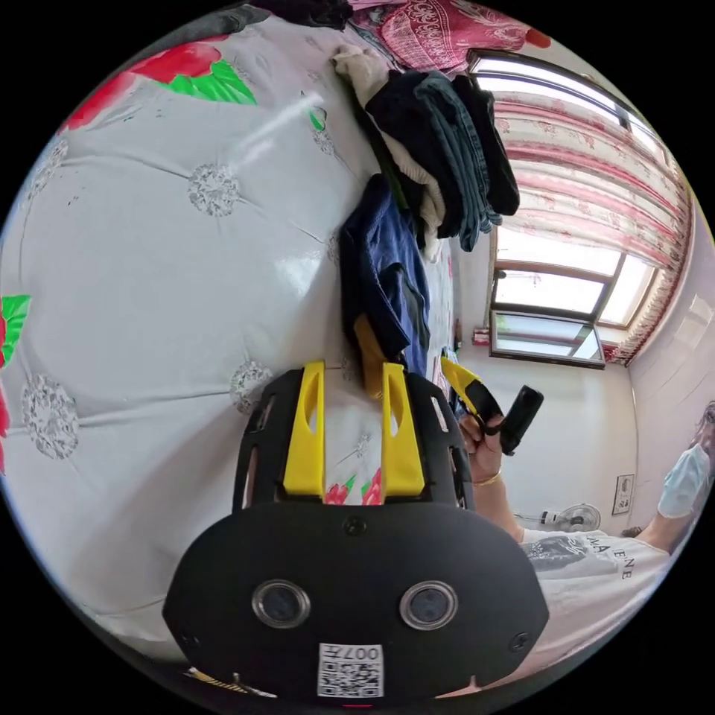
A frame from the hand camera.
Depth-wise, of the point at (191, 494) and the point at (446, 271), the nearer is the point at (191, 494).
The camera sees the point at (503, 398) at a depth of 7.2 feet.
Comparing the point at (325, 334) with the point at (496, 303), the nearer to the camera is the point at (325, 334).
